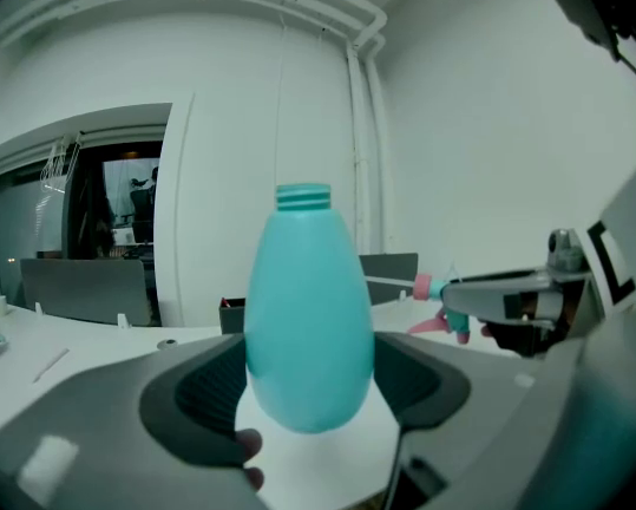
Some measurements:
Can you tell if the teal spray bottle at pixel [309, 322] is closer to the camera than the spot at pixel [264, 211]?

Yep

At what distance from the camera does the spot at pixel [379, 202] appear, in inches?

43.1in

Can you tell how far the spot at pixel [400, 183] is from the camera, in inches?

41.2in

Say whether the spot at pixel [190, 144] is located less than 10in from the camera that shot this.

Nope

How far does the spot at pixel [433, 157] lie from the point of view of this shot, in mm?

835mm

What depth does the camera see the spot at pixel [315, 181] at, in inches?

36.0in

